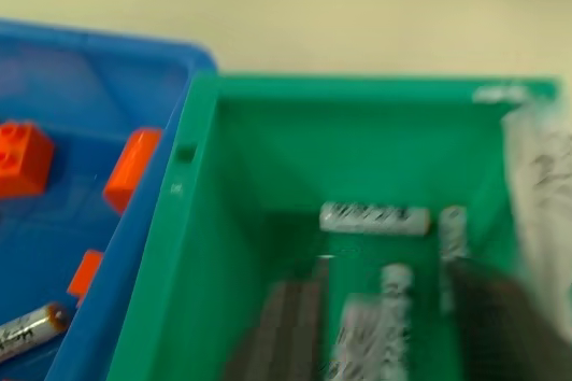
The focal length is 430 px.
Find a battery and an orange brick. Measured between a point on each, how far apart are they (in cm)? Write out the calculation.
Battery: at (43, 324), depth ~ 17.7 cm
Orange brick: at (19, 150), depth ~ 21.1 cm
Difference in the image plane ~ 8.8 cm
Depth difference = 21.1 - 17.7 = 3.4 cm
Straight-line distance = sqrt(difference in the image plane**2 + depth difference**2) = sqrt(8.8**2 + 3.4**2) = 9.4 cm
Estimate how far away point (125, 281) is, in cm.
13.2
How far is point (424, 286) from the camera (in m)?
0.182
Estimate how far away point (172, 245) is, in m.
0.119
